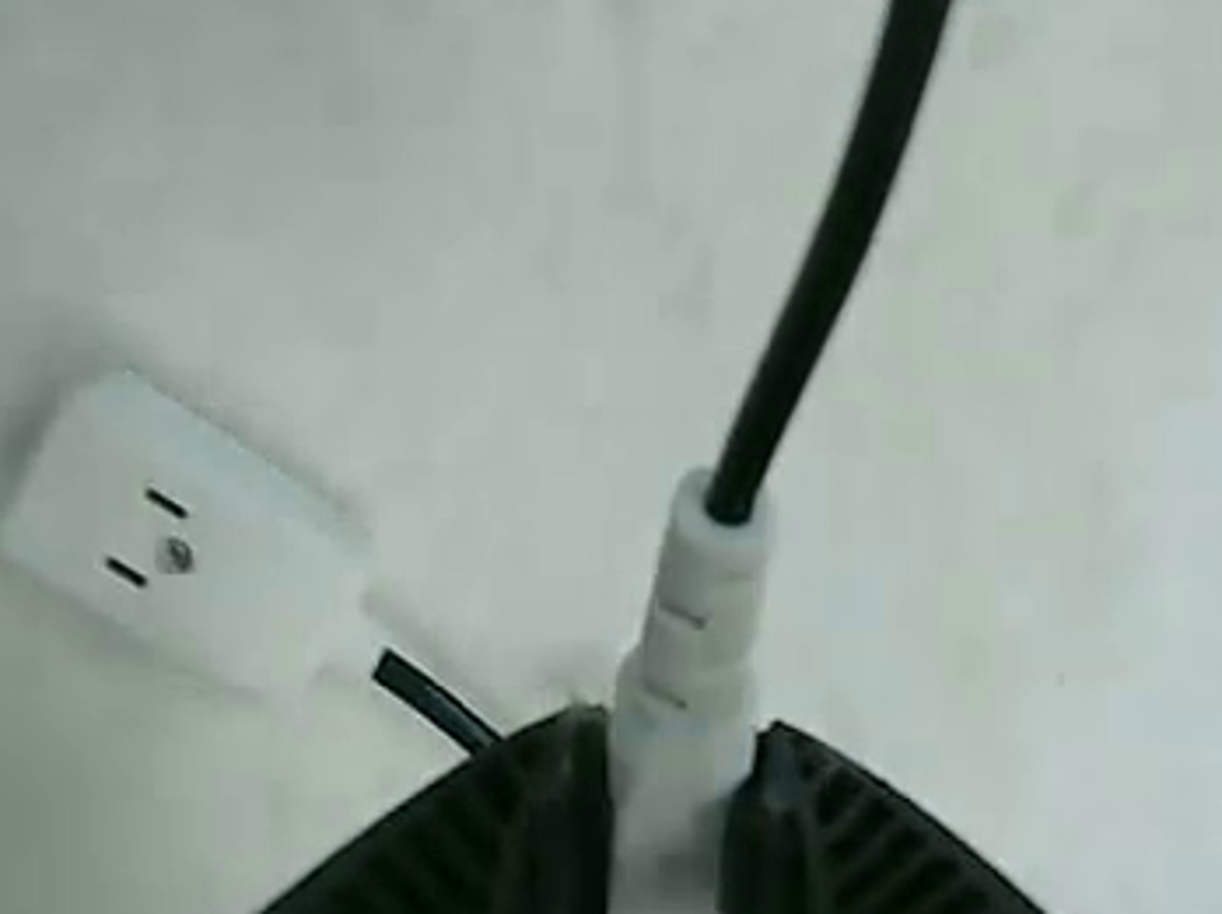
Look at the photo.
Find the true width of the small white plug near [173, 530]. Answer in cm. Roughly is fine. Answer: Probably around 3 cm.
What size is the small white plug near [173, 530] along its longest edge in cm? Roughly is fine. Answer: 6 cm or so.
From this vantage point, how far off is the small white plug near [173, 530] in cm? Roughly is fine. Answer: Depth: 23 cm.
